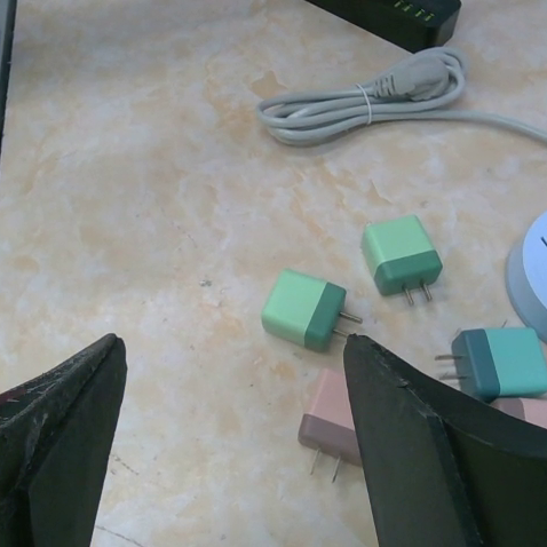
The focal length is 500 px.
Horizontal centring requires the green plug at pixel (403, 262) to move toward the left.
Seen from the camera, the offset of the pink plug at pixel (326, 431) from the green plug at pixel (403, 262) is 0.057 m to the left, 0.097 m down and 0.044 m back.
